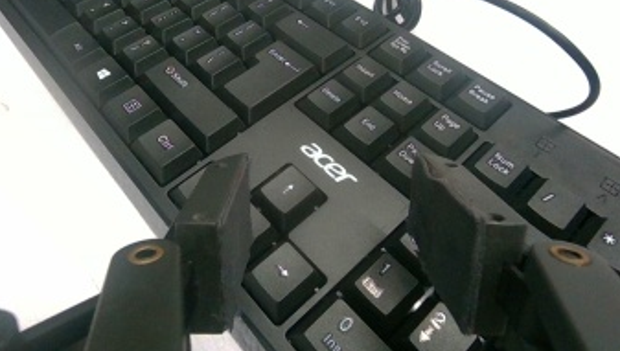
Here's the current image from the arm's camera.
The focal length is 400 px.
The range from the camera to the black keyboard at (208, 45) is 166 millimetres.
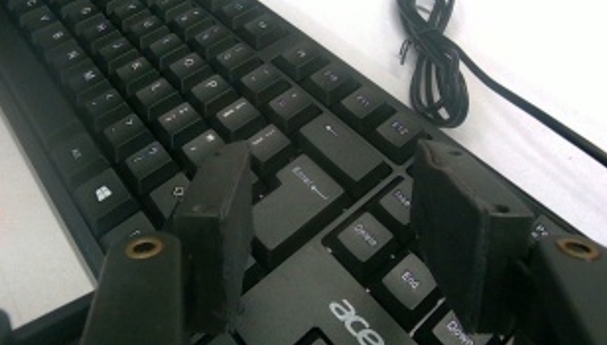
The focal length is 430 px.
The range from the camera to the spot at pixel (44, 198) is 172 millimetres.
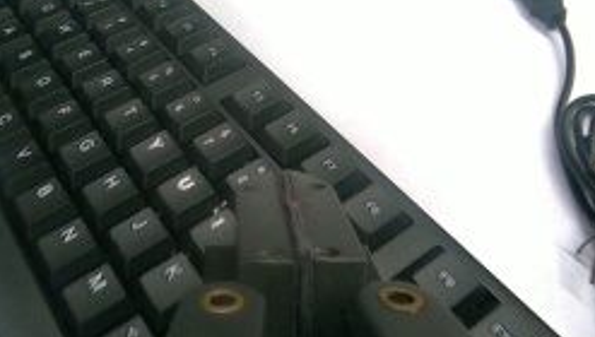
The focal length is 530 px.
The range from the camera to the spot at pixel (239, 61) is 195 millimetres.
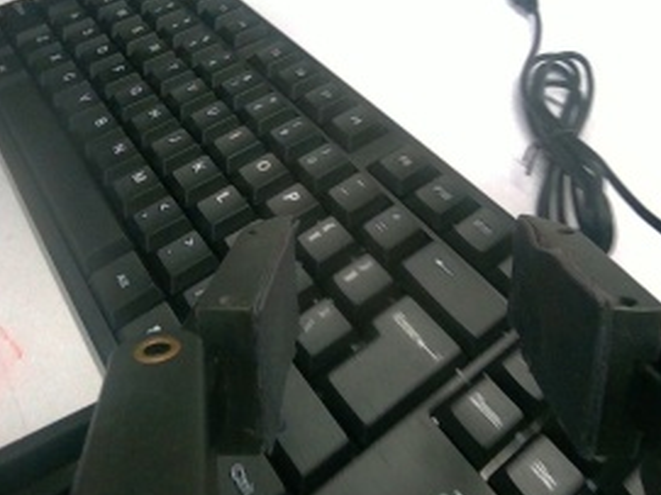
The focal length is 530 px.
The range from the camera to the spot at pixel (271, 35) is 242 millimetres.
